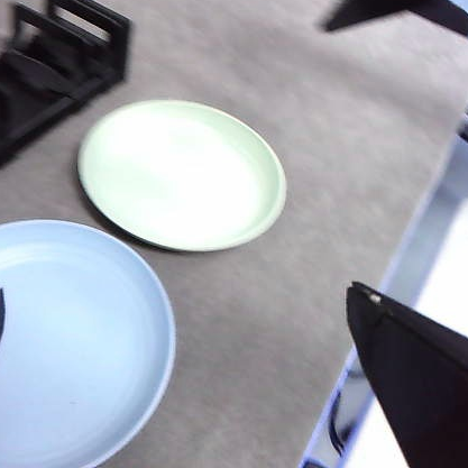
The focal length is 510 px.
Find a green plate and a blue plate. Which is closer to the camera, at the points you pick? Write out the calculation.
Green plate: at (182, 174), depth ~ 51.9 cm
Blue plate: at (33, 335), depth ~ 38.4 cm
Depths: 38.4 < 51.9
Answer: blue plate
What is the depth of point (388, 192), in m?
0.551
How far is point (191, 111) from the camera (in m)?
0.567
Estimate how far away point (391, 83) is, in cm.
69.4
